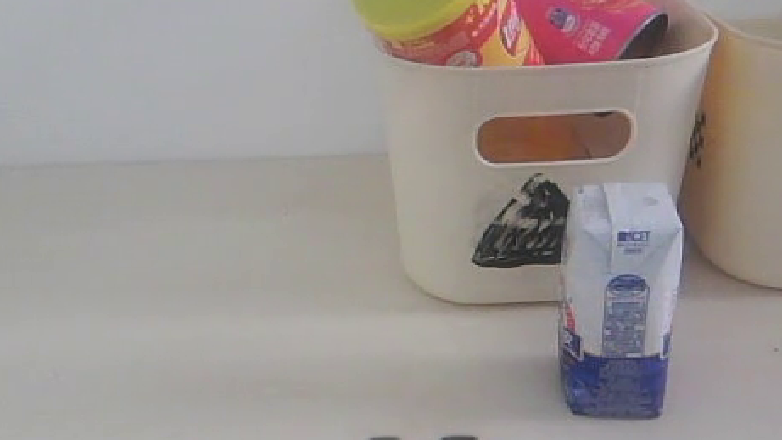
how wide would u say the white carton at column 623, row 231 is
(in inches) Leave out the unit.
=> 1.9
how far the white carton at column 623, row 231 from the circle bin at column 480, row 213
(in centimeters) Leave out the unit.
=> 11.4
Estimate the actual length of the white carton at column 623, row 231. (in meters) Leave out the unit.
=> 0.108
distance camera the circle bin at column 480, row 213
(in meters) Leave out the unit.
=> 0.445
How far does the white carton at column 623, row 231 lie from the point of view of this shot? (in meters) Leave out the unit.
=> 0.346
